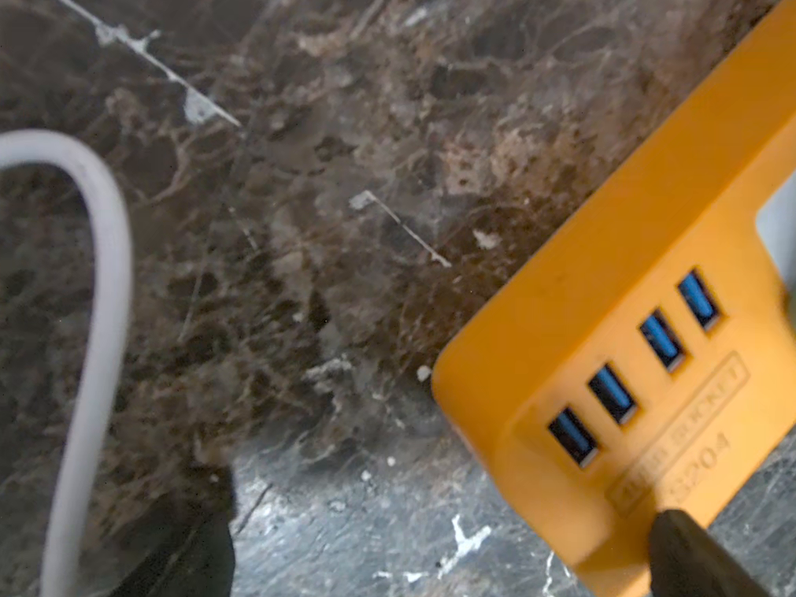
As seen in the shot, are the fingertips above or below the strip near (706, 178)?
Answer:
below
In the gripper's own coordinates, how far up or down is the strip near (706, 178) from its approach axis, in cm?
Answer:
up by 5.5 cm
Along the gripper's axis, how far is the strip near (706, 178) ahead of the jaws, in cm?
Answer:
2.7 cm
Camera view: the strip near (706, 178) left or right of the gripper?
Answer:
right
